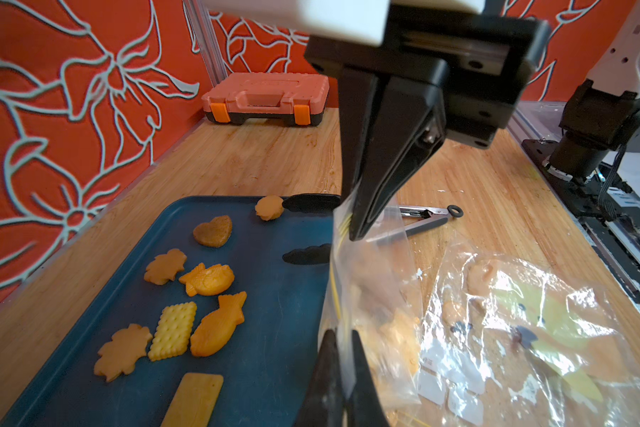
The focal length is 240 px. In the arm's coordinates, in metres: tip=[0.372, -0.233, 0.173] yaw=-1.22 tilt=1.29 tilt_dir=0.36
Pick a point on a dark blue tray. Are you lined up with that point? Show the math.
Dark blue tray: at (264, 362)
Spot straight below the gripper: (354, 413)
Gap right in the picture ~ -0.083 m
Gap up in the picture ~ 0.035 m
Picture right, in the arm's axes = (cos(yaw), sin(yaw)) = (cos(-1.22), sin(-1.22)) = (0.344, -0.939)
Picture up, in the arm's axes = (-sin(yaw), cos(yaw)) = (0.939, 0.344)
Move = gap right * picture right + gap up * picture up = -0.083 * (0.344, -0.939) + 0.035 * (0.939, 0.344) = (0.004, 0.090) m
New position = tip + move = (0.372, -0.233) + (0.004, 0.090) = (0.376, -0.143) m
Length of the move = sqrt(0.004**2 + 0.090**2) = 0.090 m
Lined up (within 0.02 m)? 0.090 >= 0.02, so no
